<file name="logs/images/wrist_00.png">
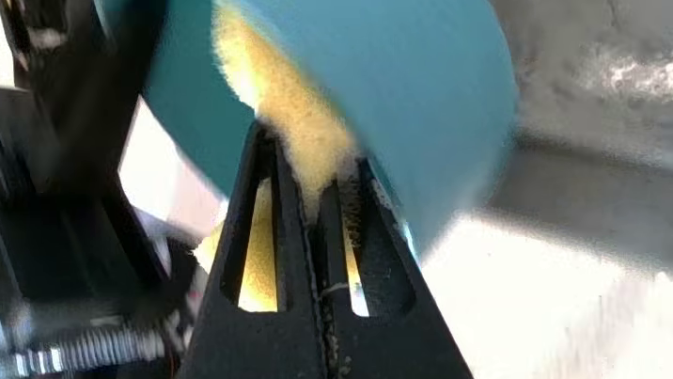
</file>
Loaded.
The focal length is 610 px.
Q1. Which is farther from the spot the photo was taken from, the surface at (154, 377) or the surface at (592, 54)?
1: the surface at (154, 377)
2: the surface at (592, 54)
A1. 1

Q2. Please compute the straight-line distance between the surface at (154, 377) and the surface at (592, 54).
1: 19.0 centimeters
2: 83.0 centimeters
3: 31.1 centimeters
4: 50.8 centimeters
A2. 4

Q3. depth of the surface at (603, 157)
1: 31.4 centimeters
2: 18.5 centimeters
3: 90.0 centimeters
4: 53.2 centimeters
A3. 4

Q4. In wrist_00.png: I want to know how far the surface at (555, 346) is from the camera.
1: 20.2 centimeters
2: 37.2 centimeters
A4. 2

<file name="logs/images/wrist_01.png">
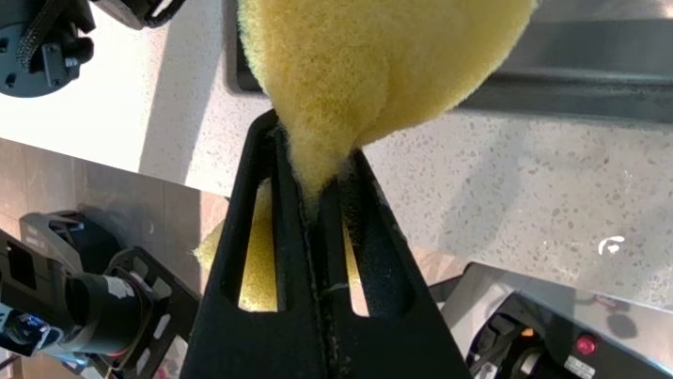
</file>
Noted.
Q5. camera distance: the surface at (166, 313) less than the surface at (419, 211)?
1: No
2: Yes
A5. 1

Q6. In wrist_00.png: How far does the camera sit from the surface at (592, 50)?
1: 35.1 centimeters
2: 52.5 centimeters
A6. 2

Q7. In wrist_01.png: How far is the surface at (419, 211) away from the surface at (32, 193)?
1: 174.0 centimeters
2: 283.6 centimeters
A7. 2

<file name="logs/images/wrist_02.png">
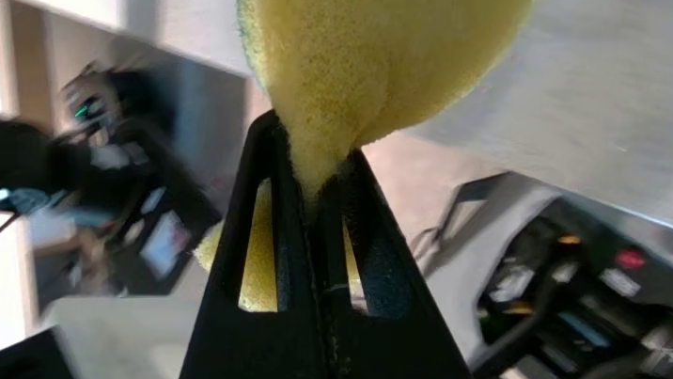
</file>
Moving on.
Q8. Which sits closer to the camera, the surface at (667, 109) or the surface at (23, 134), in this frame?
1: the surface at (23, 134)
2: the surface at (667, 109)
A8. 2

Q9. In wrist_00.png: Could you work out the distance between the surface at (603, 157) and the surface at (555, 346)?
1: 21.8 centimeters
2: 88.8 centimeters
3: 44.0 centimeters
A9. 1

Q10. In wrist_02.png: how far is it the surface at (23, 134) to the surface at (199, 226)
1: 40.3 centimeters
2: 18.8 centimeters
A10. 2

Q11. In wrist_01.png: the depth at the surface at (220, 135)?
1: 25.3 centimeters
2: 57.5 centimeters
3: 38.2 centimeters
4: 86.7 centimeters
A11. 2

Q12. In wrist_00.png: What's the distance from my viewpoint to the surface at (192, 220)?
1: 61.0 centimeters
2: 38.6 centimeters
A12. 1

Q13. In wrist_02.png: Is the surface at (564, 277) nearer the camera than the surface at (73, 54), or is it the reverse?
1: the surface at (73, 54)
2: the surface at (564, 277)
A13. 2

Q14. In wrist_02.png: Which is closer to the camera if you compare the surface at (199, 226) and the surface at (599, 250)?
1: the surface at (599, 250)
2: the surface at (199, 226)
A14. 2

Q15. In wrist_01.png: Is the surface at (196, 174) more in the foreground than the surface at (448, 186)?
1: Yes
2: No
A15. 2

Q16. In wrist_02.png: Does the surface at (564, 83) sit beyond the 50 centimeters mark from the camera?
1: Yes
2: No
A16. 2

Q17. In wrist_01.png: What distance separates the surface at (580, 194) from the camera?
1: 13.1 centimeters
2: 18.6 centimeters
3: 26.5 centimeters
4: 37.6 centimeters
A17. 4

